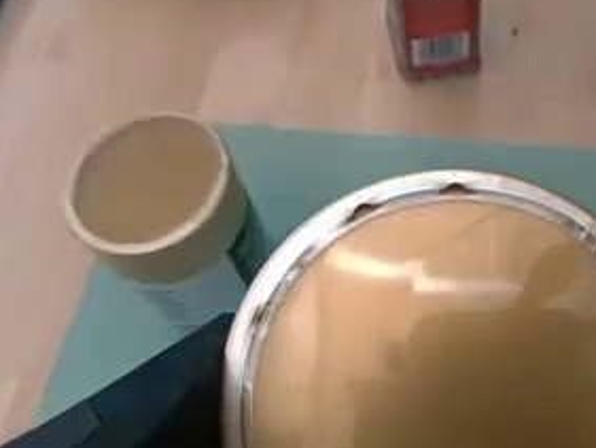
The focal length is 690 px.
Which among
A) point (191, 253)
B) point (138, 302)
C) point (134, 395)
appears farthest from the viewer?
point (138, 302)

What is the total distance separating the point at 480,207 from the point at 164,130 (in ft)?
0.60

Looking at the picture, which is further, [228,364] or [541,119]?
[541,119]

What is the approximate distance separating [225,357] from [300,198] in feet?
0.87

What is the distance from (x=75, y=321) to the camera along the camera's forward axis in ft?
1.14

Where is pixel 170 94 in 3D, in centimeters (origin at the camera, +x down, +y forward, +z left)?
(-7.5, 41.2, 7.2)

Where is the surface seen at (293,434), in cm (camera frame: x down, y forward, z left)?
(2.6, 8.4, 0.0)

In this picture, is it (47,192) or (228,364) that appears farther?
(47,192)

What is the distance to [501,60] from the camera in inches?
14.93

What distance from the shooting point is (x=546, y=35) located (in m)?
0.38

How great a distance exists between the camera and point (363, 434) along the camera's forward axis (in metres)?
0.08

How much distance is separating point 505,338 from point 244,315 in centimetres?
3.3

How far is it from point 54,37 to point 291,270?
412mm

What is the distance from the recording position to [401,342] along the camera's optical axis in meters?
0.08

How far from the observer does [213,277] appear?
25.3 cm

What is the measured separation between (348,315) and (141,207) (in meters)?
0.16

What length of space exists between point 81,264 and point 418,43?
0.683ft

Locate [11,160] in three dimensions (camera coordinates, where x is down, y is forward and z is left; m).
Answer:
(-0.036, 0.408, 0.160)

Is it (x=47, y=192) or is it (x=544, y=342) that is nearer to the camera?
(x=544, y=342)

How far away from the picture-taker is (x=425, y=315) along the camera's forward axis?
84 mm

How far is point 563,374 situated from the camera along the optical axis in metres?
0.08

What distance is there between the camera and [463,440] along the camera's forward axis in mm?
80

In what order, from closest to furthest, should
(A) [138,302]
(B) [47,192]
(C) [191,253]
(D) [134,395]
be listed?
1. (D) [134,395]
2. (C) [191,253]
3. (A) [138,302]
4. (B) [47,192]
